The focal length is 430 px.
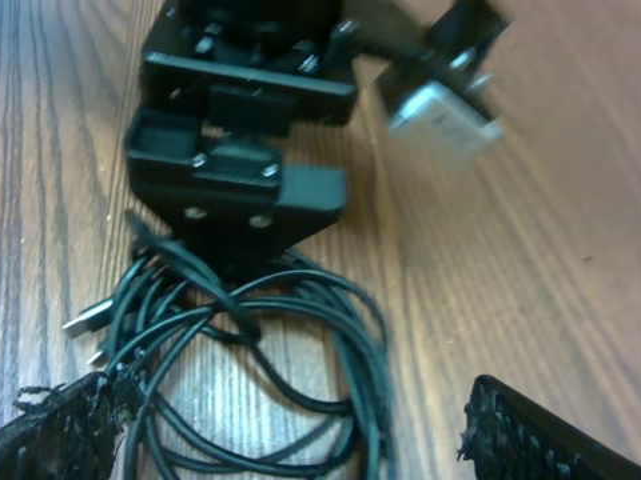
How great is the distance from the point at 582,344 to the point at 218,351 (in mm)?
201

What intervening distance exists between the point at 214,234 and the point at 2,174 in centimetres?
15.2

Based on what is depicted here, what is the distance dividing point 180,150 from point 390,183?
17.5 centimetres

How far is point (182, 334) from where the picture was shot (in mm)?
180

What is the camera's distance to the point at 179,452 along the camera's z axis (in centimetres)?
17.9

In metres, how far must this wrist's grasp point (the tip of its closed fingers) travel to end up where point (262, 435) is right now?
0.11

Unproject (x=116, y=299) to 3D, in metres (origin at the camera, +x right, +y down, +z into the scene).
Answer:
(-0.088, 0.026, 0.183)

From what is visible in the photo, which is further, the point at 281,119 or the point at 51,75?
the point at 51,75

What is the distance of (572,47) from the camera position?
0.40 metres

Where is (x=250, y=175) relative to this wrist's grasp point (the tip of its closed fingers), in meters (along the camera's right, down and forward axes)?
(-0.016, -0.053, 0.032)

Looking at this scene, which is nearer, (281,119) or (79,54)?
(281,119)

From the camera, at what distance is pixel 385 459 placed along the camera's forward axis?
0.19 m

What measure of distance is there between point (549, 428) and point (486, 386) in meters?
0.02

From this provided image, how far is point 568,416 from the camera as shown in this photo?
22.6 centimetres

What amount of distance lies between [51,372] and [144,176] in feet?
0.39

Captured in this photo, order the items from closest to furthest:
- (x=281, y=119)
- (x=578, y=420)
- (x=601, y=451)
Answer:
(x=601, y=451) → (x=281, y=119) → (x=578, y=420)

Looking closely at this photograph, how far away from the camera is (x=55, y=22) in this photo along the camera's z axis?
280 mm

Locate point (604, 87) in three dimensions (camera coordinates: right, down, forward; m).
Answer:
(0.245, -0.132, 0.383)

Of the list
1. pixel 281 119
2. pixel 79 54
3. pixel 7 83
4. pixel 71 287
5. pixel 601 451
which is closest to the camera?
pixel 601 451

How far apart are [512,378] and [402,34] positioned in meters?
0.18

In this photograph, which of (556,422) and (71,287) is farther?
(71,287)

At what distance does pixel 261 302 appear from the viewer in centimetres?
18.9

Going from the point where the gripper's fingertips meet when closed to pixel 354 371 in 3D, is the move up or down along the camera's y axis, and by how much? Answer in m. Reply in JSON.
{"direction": "down", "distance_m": 0.025}

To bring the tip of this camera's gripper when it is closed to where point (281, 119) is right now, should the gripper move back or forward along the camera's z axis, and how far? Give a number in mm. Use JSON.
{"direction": "forward", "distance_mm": 35}

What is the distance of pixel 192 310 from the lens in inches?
7.07

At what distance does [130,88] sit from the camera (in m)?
0.27

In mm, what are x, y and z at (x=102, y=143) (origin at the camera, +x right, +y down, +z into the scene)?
(-126, -56, 243)
